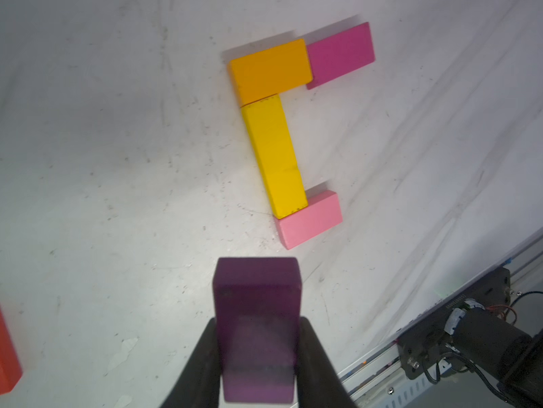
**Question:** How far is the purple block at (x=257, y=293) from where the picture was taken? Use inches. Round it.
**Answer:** 3 inches

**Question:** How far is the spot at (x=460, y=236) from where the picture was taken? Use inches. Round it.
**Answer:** 12 inches

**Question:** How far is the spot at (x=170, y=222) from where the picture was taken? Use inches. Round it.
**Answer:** 7 inches

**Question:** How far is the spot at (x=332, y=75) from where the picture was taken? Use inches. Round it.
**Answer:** 7 inches

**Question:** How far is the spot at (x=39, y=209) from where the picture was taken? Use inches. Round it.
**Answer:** 6 inches

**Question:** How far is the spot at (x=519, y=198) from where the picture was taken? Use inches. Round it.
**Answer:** 13 inches

